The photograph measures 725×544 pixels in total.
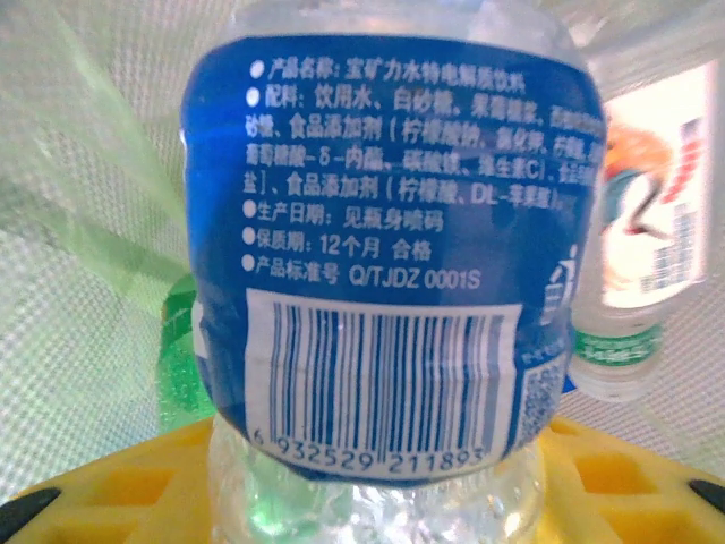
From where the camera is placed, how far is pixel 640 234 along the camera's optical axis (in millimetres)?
133

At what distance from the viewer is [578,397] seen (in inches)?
9.43

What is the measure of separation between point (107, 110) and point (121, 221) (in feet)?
0.125

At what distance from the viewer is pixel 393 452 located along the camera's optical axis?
5.4 cm

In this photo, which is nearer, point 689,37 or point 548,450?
point 548,450

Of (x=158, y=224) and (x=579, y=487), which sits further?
(x=158, y=224)

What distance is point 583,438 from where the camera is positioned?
0.240ft

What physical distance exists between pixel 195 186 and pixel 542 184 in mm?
46

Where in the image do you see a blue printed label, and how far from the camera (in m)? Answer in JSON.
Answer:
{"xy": [390, 248], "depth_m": 0.053}

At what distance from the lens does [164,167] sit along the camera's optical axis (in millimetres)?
141

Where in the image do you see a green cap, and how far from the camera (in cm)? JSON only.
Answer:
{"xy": [616, 347], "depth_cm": 17.7}

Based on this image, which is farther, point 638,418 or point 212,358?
point 638,418

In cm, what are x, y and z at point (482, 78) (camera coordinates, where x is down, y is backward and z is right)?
(-2.3, -5.3, 1.4)

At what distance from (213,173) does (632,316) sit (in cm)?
15.0

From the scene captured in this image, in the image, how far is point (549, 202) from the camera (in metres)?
0.059

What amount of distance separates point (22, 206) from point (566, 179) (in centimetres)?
10.6

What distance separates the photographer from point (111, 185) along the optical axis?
0.396 ft

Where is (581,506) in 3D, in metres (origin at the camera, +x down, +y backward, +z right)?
(0.030, -0.057, 0.028)

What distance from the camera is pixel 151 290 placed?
168 millimetres
